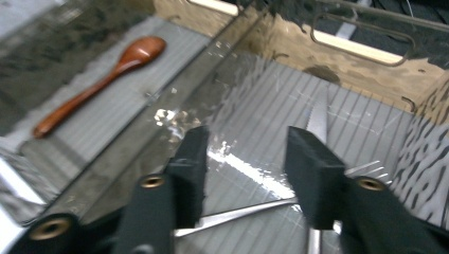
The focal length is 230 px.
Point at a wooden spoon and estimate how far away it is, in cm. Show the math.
Pixel: (100, 84)
Edge pixels: (35, 127), (160, 38)
Apparent span = √((160 − 35)² + (127 − 38)²) = 153 px
Physical span ≈ 17.1 cm
Distance = focal length × physical span / apparent span = 230 × 17.1 / 153 = 25.7 cm
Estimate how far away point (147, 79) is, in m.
0.270
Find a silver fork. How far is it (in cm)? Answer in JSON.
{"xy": [357, 169], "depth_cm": 19.2}
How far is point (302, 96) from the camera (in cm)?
23.6
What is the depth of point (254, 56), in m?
0.225
